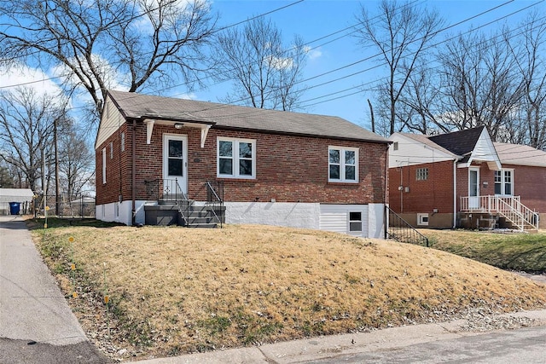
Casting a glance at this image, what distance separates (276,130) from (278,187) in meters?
2.27

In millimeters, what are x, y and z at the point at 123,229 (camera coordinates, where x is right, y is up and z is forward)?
(-4258, -1359, 13055)

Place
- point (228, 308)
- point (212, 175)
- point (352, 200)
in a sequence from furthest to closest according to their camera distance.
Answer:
point (352, 200) → point (212, 175) → point (228, 308)

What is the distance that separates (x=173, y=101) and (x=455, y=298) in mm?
14097

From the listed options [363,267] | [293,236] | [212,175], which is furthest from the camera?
[212,175]

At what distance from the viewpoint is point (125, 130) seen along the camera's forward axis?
51.5 ft

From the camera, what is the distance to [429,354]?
6402mm

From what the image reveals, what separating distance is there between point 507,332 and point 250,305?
4.42 metres

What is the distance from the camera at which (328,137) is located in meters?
19.1

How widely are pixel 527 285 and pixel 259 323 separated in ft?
24.6

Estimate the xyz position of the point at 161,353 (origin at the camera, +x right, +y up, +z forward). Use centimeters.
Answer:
(-146, -225, 601)

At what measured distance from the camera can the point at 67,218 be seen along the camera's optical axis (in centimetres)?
2183

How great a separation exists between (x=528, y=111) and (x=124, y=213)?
39639 mm

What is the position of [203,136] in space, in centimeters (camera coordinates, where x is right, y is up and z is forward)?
(-247, 161, 1631)

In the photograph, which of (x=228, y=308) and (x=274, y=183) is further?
(x=274, y=183)

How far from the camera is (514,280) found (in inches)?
437

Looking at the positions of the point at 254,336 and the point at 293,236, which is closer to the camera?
the point at 254,336

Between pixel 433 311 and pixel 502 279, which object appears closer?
pixel 433 311

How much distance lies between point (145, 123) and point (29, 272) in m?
7.34

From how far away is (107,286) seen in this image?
25.8 ft

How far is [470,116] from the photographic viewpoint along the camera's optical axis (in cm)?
4184

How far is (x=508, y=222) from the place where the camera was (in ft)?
83.8

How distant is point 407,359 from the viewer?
6125mm
